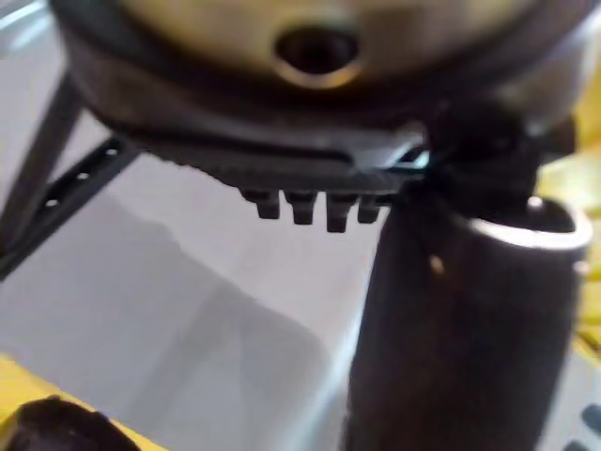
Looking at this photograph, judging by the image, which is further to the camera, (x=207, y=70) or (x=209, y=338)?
(x=209, y=338)

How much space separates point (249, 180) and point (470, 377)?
0.223ft

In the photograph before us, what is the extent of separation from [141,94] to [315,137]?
0.029 meters

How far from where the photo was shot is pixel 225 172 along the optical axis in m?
0.066

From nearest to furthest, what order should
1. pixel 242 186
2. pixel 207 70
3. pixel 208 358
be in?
pixel 207 70 → pixel 242 186 → pixel 208 358

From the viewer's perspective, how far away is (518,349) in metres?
0.046

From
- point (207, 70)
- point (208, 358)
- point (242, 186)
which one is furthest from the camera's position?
point (208, 358)

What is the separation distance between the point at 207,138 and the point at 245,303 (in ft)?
1.607

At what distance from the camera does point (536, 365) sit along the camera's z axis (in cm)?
4.6

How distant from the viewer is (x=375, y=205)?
5.45 inches

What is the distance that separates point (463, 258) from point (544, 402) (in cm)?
2.8

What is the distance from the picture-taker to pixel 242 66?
0.041 metres

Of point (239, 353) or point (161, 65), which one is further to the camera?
point (239, 353)

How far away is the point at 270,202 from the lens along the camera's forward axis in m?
0.141

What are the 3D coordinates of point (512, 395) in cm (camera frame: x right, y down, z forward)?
(3.4, 2.6, 4.8)

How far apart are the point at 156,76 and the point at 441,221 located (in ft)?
0.173

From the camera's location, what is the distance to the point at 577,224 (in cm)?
4.3

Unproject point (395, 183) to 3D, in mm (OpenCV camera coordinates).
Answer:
(20, -13, 67)

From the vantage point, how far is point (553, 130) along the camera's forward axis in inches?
1.78

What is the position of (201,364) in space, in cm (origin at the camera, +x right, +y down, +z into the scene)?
(-18.7, 20.7, 47.2)

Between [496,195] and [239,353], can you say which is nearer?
[496,195]

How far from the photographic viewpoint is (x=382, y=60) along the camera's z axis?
0.138 ft

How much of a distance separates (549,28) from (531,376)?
0.054 metres
